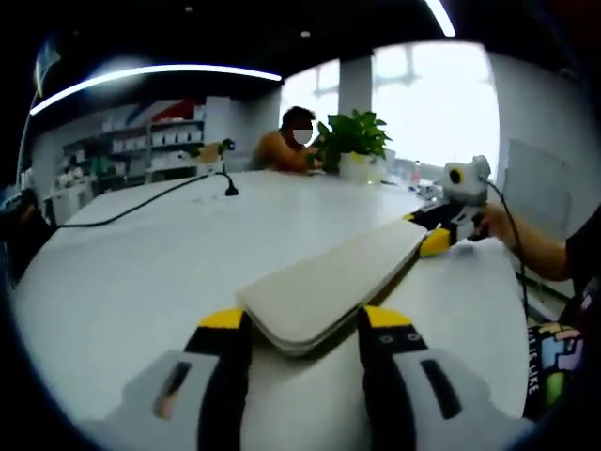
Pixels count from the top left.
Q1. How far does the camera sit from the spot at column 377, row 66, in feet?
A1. About 6.7 ft from the camera.

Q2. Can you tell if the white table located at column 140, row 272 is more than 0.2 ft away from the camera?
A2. Yes.

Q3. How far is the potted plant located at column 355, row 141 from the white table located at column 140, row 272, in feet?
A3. Looks like 3.1 ft.

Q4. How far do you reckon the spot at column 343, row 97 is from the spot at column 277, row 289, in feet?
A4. 10.6 ft

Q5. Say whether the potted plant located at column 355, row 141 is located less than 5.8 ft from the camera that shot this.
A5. Yes.

